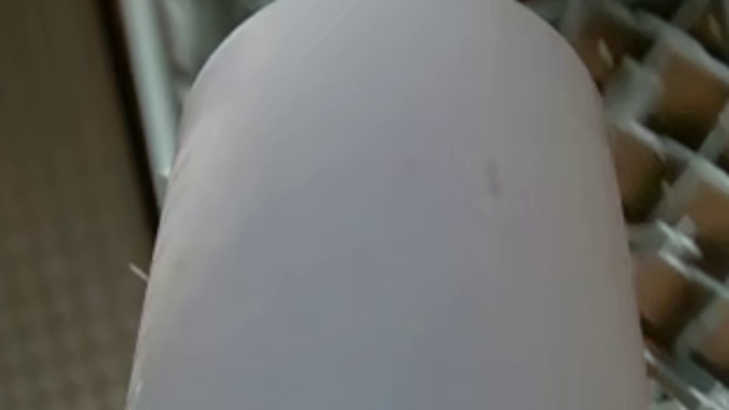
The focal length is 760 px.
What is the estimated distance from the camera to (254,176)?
8.6cm

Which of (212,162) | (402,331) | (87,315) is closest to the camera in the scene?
(402,331)

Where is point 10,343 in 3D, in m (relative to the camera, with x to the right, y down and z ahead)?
(-0.180, 0.071, 0.383)

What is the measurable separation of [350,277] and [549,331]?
0.02 metres

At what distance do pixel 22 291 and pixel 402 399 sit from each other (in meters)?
0.36

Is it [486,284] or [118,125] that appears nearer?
[486,284]

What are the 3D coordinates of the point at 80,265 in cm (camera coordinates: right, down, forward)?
(-14.1, 3.1, 37.7)

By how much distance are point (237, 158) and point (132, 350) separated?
1.007 ft

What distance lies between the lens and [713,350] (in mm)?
311

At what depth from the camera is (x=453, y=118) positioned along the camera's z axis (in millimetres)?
87

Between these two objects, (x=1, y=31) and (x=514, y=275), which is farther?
(x=1, y=31)

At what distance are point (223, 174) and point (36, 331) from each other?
0.33m

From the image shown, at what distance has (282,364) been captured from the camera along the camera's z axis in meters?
0.07

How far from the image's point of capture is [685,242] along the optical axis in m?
0.31

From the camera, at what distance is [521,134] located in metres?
0.09

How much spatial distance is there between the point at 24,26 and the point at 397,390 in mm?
383

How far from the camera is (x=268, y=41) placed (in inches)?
3.94

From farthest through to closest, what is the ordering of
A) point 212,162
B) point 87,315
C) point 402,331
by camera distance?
point 87,315
point 212,162
point 402,331

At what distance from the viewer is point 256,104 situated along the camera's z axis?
94mm

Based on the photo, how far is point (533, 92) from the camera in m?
0.10

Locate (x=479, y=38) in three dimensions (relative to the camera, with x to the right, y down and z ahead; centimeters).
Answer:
(1.4, -2.1, 9.7)

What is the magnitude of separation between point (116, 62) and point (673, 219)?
26.8 cm

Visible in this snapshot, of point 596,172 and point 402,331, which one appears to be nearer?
point 402,331
